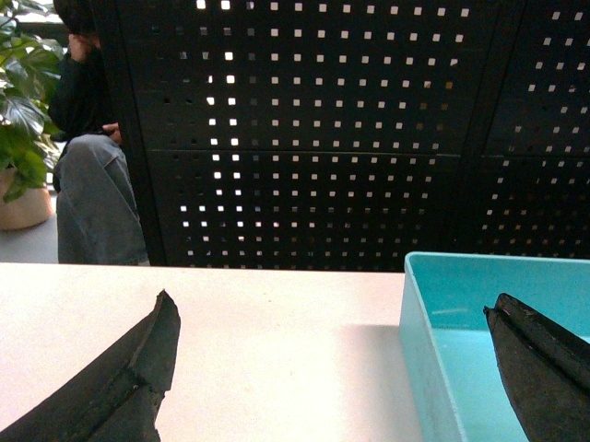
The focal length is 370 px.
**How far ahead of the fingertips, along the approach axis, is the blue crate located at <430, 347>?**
That'd be 12.5 cm.

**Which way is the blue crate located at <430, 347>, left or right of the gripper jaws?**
Right, as far as I can tell.

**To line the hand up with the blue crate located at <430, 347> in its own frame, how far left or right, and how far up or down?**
You'd move 9.0 cm to the right and 15.5 cm down.

